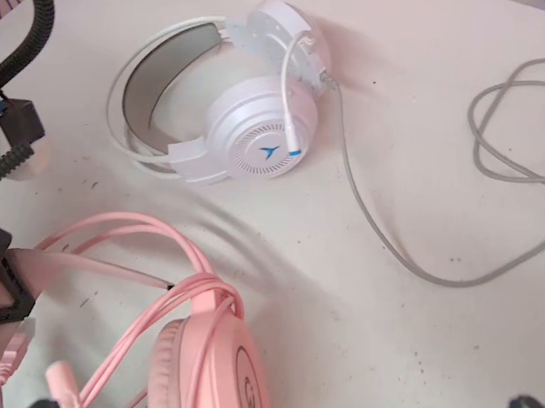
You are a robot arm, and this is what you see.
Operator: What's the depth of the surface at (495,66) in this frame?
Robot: 17.7 inches
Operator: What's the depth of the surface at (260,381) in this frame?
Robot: 11.6 inches
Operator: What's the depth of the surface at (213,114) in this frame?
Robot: 14.2 inches
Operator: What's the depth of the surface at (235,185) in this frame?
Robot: 17.1 inches
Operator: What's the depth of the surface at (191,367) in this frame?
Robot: 9.9 inches
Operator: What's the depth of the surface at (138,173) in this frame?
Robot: 18.0 inches
